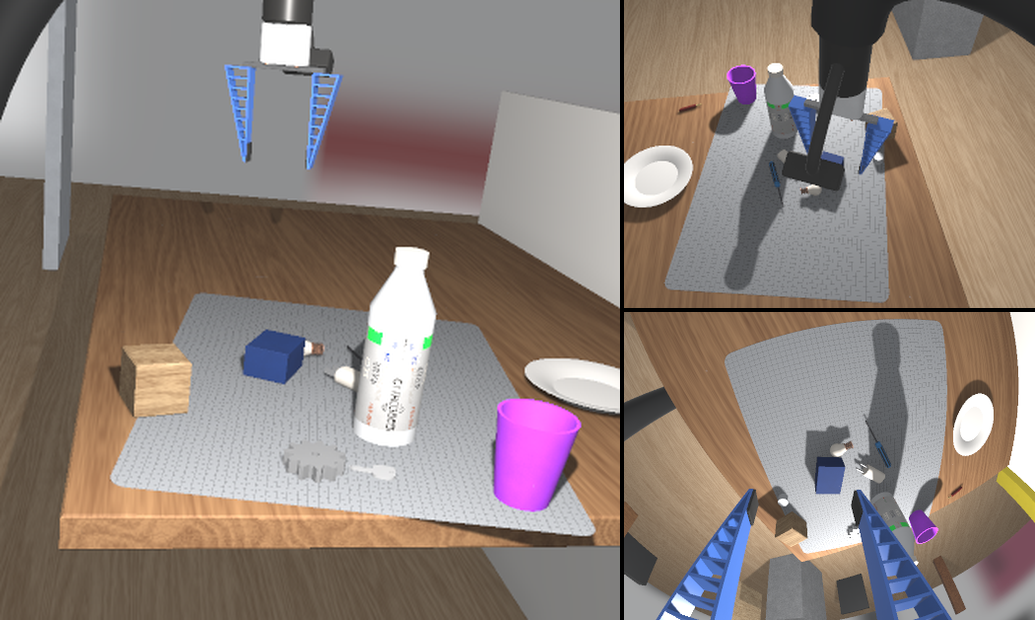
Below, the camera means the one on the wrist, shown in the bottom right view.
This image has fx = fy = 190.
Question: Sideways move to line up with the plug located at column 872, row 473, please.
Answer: right 13.0 centimetres

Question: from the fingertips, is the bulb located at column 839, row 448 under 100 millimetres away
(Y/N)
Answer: N

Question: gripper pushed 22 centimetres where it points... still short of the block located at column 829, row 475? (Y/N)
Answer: N

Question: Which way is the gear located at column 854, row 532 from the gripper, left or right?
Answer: right

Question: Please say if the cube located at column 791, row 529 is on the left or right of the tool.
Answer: left

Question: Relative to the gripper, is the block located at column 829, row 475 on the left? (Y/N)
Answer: N

